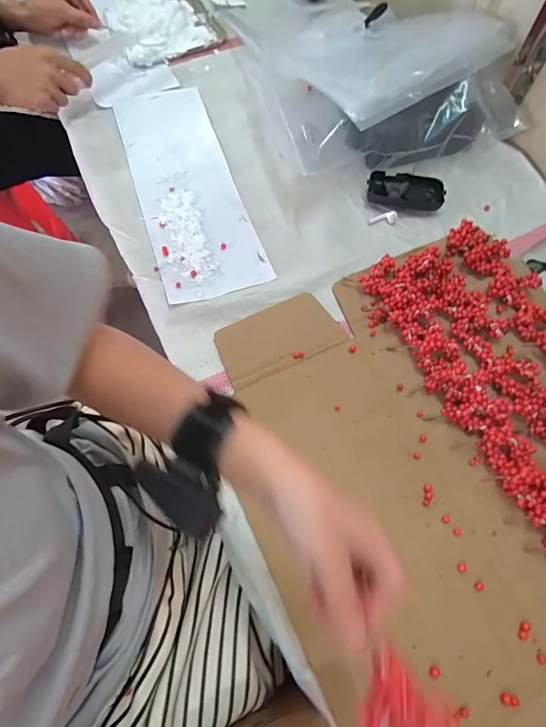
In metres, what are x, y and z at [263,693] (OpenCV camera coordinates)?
(-0.009, 0.327, 0.391)

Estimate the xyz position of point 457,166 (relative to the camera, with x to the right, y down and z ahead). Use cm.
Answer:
(29.3, -31.3, 62.7)

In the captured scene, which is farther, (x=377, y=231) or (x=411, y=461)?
(x=377, y=231)

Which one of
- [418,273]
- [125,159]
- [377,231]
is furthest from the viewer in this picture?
[125,159]

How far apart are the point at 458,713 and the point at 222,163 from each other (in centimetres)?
71.8

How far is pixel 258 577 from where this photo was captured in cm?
39.7

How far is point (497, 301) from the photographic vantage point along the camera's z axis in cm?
51.6

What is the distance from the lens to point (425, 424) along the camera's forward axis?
456 mm

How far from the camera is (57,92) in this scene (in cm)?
57.7

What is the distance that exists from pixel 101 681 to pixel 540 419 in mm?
502

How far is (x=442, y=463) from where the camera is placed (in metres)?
0.441

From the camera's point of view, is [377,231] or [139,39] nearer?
[377,231]

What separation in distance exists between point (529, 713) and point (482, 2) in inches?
35.20

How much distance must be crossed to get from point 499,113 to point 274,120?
34.7 centimetres

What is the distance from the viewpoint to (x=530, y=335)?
494mm

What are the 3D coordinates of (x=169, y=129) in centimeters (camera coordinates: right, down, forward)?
(-16.9, -38.2, 64.3)

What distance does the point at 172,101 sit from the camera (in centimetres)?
66.5

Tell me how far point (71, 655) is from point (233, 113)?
735 mm

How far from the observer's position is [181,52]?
0.730 m

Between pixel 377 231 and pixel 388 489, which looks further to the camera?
pixel 377 231

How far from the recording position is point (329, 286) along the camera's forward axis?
1.749 feet

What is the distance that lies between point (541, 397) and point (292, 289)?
32.0cm

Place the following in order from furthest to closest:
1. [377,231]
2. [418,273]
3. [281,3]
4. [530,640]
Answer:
[281,3]
[377,231]
[418,273]
[530,640]
